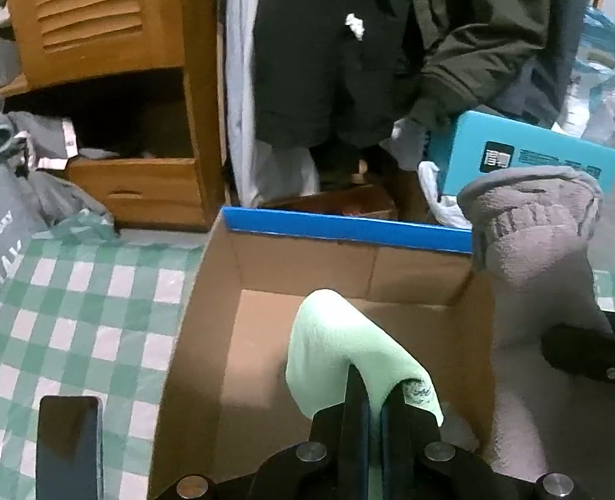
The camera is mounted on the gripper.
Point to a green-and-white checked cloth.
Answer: (78, 305)
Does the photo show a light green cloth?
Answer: Yes
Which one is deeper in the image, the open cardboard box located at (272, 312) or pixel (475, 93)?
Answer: pixel (475, 93)
